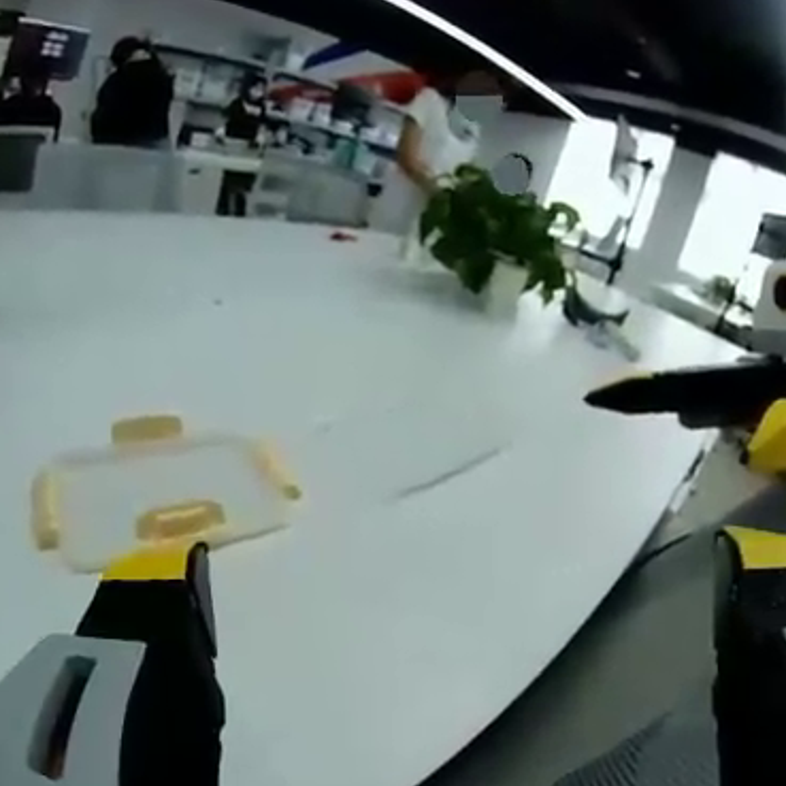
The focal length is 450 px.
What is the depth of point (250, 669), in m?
0.170
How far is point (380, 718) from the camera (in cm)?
17.0
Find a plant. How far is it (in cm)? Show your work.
Position in the image: (473, 226)
Edge pixels: (427, 208), (564, 267)
Size in the image = sqrt((564 - 427)^2 + (267 - 208)^2) = 149 px
Physical size ≈ 31.1 cm
Depth = focal length * physical size / size in the image = 450 * 31.1 / 149 = 93.9 cm
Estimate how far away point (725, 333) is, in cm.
294.1
